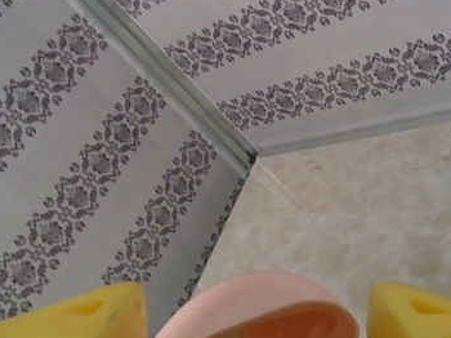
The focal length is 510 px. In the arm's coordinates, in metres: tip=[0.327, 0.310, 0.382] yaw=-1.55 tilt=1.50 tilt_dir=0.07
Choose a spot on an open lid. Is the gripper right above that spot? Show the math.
Open lid: at (254, 329)
Spot straight below the gripper: (269, 316)
Error right in the picture ≈ -0.006 m
Error up in the picture ≈ 0.002 m
Picture right, in the arm's axes = (cos(yaw), sin(yaw)) = (cos(-1.55), sin(-1.55)) = (0.021, -1.000)
Picture up, in the arm's axes = (-sin(yaw), cos(yaw)) = (1.000, 0.021)
Move = error right × picture right + error up × picture up = -0.006 × (0.021, -1.000) + 0.002 × (1.000, 0.021) = (0.002, 0.006) m
Target = tip + move = (0.327, 0.310) + (0.002, 0.006) = (0.329, 0.316) m
Length of the move = √(0.002² + 0.006²) = 0.006 m
Lined up (within 0.02 m)? 0.006 < 0.02, so yes
